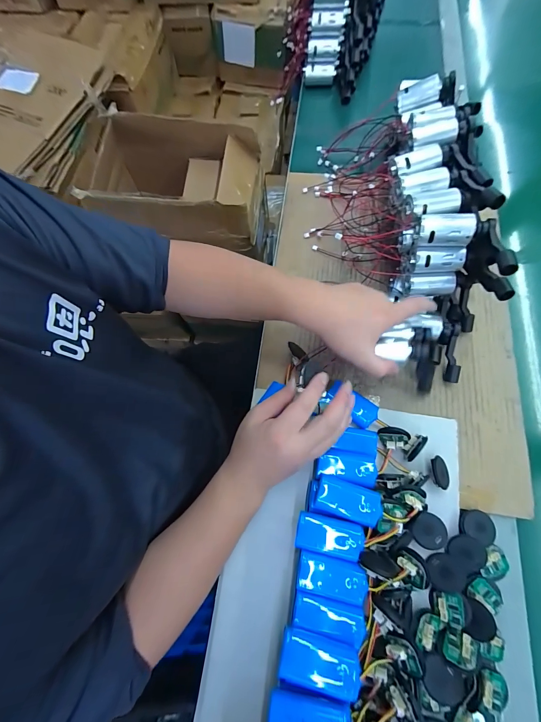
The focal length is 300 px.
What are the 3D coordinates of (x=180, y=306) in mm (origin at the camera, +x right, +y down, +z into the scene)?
(-114, -69, 378)

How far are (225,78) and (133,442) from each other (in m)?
1.32

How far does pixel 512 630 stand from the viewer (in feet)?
1.12

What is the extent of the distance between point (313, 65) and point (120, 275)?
65.3 cm

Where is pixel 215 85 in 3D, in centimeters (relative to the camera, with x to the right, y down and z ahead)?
(-20.5, -101.7, 110.2)

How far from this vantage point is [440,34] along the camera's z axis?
0.68 metres

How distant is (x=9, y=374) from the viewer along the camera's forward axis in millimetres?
200

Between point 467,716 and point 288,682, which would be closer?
point 288,682

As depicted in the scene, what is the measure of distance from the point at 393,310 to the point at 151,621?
390 mm

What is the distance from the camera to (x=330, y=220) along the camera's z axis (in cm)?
49.3

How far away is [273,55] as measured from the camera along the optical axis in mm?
966

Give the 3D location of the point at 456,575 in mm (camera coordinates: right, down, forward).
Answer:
(201, 233, 323)

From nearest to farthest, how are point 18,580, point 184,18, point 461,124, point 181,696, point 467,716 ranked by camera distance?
point 18,580, point 467,716, point 461,124, point 181,696, point 184,18

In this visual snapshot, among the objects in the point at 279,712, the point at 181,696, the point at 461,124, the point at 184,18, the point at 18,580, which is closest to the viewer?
the point at 18,580

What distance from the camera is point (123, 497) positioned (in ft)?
0.96

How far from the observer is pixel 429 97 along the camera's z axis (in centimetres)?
45.7

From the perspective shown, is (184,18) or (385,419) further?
(184,18)

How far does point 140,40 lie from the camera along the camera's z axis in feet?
2.81

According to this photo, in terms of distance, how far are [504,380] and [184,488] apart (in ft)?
1.49

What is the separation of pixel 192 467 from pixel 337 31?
33.65 inches

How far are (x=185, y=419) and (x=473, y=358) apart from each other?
415 millimetres

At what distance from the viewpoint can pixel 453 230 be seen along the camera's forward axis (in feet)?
1.13

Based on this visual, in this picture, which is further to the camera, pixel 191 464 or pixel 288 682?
pixel 191 464
